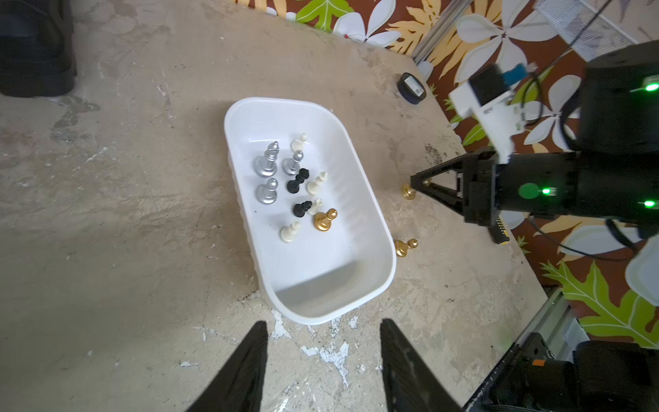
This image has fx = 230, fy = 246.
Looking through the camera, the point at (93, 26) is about 28.8 centimeters away.
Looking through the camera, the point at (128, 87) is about 27.8 centimeters away.
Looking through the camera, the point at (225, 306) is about 23.4 centimeters away.
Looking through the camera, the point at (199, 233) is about 25.0 centimeters away.
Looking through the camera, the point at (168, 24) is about 34.3 centimeters away.
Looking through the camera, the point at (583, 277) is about 53.2 centimeters away.
